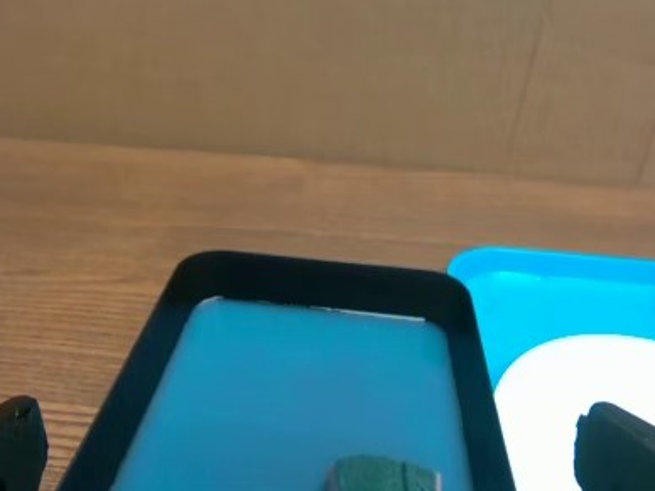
camera-to-point at (507, 135) distance: 23.5 inches
camera-nearest of the point at (598, 145) and the point at (281, 316): the point at (281, 316)
the point at (637, 81) depth value: 22.0 inches
more distant: the point at (29, 314) or the point at (37, 41): the point at (37, 41)
the point at (220, 32) z-depth: 22.2 inches
